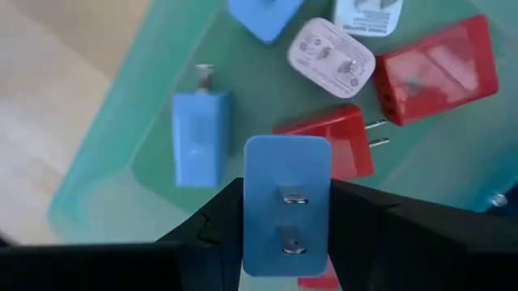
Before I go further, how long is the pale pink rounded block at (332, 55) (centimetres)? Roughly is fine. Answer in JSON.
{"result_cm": 4}
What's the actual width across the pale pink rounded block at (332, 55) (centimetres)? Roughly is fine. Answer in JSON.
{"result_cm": 3}
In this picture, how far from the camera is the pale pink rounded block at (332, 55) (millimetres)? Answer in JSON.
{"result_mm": 132}
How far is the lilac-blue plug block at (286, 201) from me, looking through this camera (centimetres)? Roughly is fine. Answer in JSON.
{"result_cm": 8}
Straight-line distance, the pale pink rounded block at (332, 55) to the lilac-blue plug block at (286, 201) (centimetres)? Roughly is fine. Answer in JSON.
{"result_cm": 9}
